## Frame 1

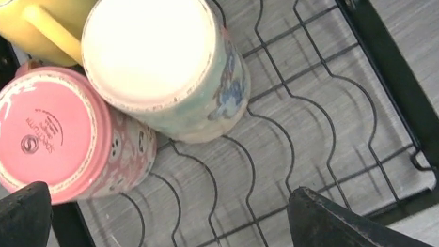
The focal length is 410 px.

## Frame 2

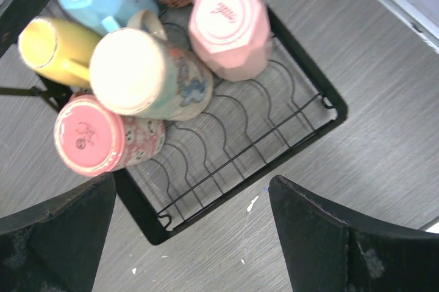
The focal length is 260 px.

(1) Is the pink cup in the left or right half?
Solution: left
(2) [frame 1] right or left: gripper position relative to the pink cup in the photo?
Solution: right
